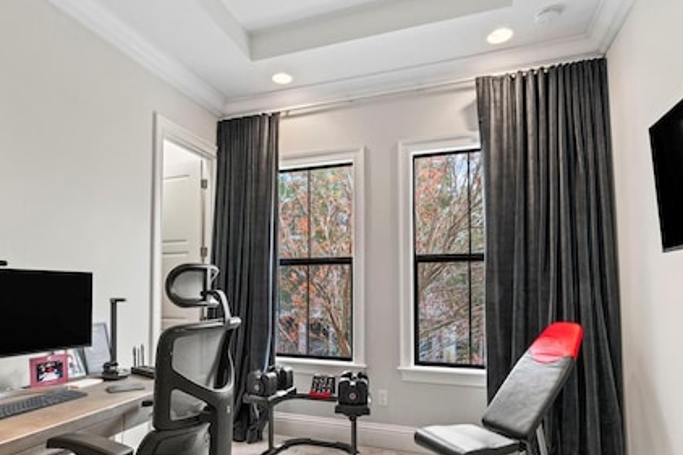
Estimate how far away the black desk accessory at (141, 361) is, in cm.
289.7
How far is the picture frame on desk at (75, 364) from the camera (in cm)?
233.6
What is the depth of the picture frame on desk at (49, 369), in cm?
212.9
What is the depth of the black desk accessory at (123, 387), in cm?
213.9
